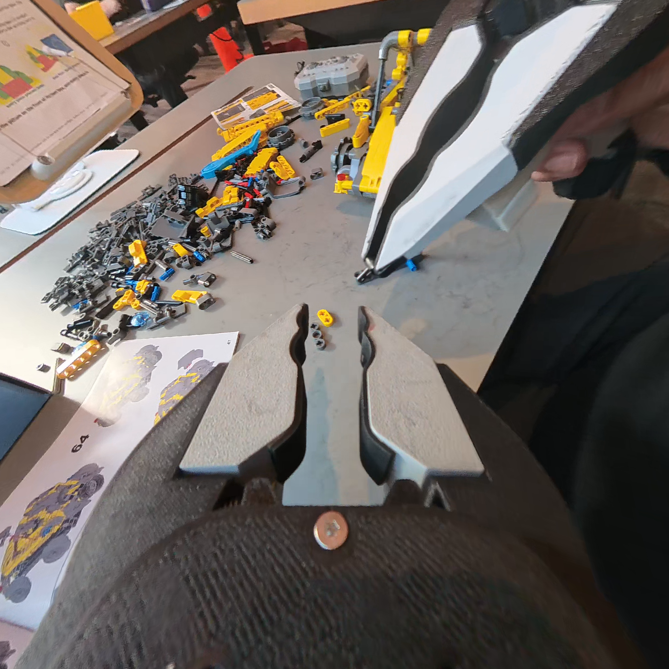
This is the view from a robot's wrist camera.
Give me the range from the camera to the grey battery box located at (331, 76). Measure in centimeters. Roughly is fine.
39 centimeters
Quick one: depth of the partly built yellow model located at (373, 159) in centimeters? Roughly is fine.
24 centimeters
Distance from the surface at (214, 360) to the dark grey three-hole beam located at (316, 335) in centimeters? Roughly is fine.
8 centimeters
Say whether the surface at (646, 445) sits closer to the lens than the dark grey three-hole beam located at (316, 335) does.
yes
